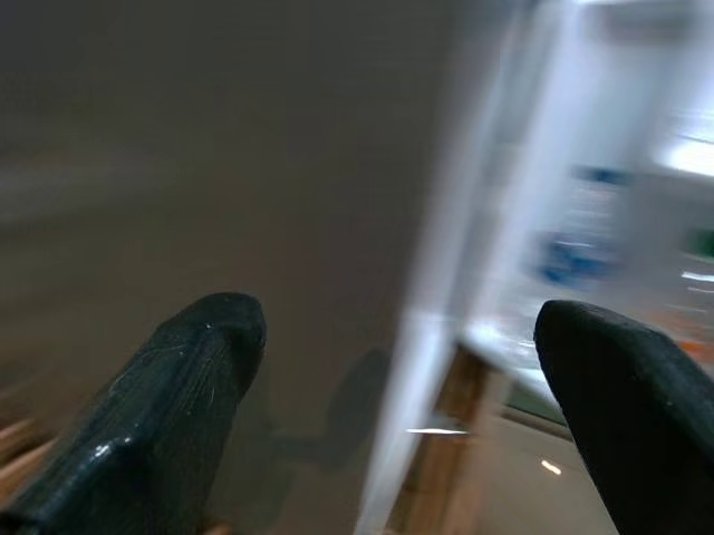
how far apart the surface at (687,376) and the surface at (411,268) Roughly 13.0cm.
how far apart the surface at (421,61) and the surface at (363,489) Roughly 21.0cm.
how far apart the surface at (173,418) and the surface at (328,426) Roughly 18.4cm.
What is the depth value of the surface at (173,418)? Roughly 6.1cm.
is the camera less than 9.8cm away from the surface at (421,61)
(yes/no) No.
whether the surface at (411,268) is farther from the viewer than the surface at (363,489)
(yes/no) No.
